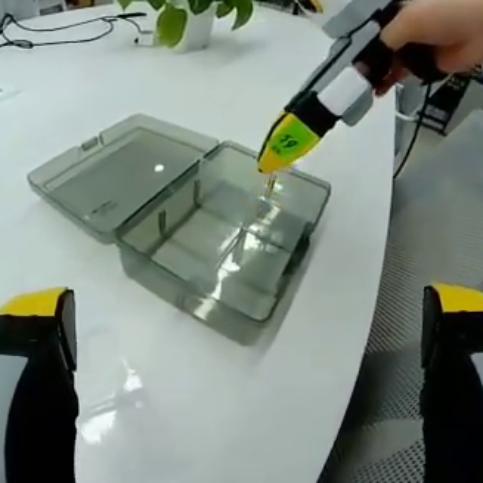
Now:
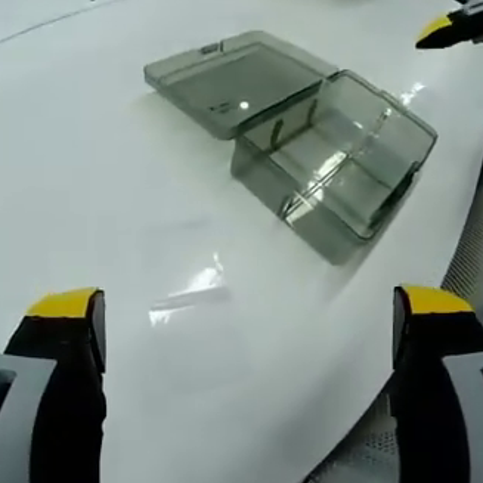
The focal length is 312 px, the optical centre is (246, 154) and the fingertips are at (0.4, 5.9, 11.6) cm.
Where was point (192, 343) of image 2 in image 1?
[124, 445]
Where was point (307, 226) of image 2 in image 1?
[209, 314]
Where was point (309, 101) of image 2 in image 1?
[190, 183]
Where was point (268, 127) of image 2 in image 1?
[152, 220]
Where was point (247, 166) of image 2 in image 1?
[136, 266]
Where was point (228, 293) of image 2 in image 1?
[145, 394]
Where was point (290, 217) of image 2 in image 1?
[190, 308]
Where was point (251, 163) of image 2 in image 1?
[138, 264]
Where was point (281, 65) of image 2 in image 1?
[162, 148]
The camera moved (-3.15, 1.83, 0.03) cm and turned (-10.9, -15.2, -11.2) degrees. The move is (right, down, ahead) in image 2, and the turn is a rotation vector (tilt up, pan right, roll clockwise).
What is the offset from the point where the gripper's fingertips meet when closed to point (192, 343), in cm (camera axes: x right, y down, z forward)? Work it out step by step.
Same point in image 1: (124, 445)
Lens distortion: too large to triangulate
Depth by eye ≈ 15.2 cm
Right of the camera ≈ -3.1 cm
Down from the camera ≈ 10.8 cm
Offset = (right, down, depth) - fingertips = (-3.1, 10.8, 15.2) - (0.4, 5.9, 11.6) = (-3.5, 4.9, 3.6) cm
Between the fingers? no
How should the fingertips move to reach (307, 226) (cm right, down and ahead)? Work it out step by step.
Same point in image 1: (209, 314)
Lens distortion: too large to triangulate
Depth by eye ≈ 19.9 cm
Right of the camera ≈ 4.1 cm
Down from the camera ≈ 4.8 cm
Offset = (right, down, depth) - fingertips = (4.1, 4.8, 19.9) - (0.4, 5.9, 11.6) = (3.7, -1.1, 8.3) cm
Between the fingers? no
